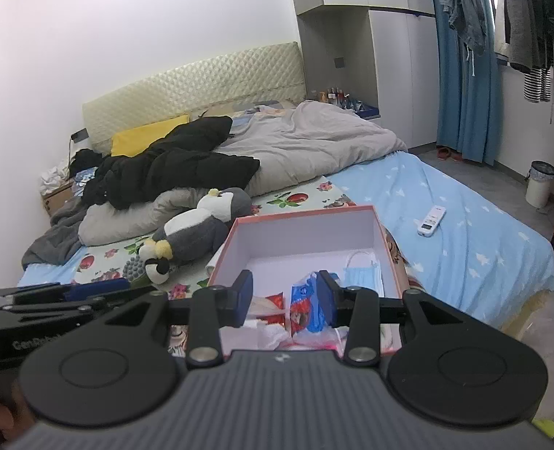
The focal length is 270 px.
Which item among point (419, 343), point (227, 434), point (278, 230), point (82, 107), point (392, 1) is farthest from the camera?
point (82, 107)

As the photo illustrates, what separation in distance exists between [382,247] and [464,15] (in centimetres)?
130.2

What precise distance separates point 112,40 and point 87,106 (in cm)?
55.9

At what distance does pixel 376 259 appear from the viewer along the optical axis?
0.555 meters

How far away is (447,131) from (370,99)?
83.6 cm

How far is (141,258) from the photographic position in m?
0.605

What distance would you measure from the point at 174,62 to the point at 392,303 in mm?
2215

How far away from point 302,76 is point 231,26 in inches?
28.05

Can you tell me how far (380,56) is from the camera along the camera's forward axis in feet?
5.188

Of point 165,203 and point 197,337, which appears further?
point 165,203

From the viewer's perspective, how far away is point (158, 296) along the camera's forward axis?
94 mm

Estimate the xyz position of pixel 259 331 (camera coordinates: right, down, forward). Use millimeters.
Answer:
(-27, 165, 398)

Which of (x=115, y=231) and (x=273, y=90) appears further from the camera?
(x=273, y=90)

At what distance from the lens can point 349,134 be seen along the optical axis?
1064 millimetres

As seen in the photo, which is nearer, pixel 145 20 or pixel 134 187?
pixel 134 187

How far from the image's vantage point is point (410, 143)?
2071 millimetres

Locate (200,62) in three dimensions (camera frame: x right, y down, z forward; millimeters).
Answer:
(-586, -1212, 1701)

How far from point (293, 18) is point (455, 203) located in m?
1.971

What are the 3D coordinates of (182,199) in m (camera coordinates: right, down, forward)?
(-0.301, -0.079, 0.824)

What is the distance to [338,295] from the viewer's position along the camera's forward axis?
10.6cm

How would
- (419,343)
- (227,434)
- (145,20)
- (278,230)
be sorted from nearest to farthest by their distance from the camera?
1. (227,434)
2. (419,343)
3. (278,230)
4. (145,20)

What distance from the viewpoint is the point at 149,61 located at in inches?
64.37

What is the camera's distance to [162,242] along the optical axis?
23.37 inches
